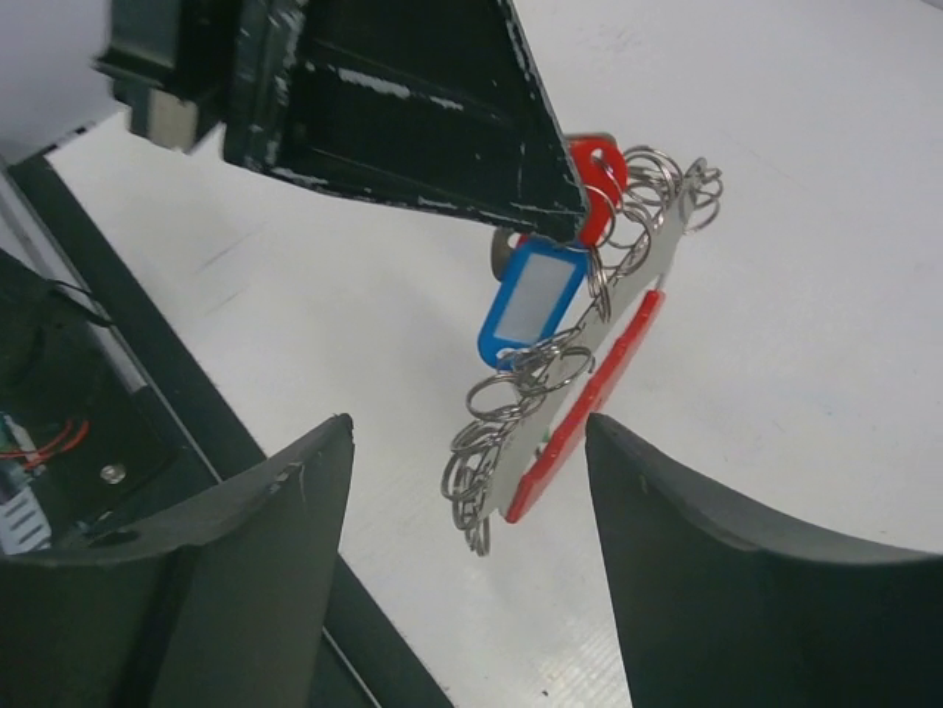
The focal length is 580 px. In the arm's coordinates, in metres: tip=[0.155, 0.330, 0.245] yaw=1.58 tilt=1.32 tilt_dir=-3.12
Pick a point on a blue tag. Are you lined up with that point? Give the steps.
Blue tag: pixel (545, 273)
Going straight down, the gripper lands at: (493, 547)
Error right in the picture ≈ 0.022 m
Error up in the picture ≈ 0.044 m
Picture right, in the arm's axes = (cos(yaw), sin(yaw)) = (cos(1.58), sin(1.58)) = (-0.009, 1.000)
Picture up, in the arm's axes = (-sin(yaw), cos(yaw)) = (-1.000, -0.009)
Move = error right * picture right + error up * picture up = 0.022 * (-0.009, 1.000) + 0.044 * (-1.000, -0.009) = (-0.044, 0.022) m
Goal = tip + move = (0.155, 0.330) + (-0.044, 0.022) = (0.111, 0.352) m
Distance to move = sqrt((-0.044)^2 + 0.022^2) = 0.049 m
Lined up (within 0.02 m)? 0.049 >= 0.02, so no
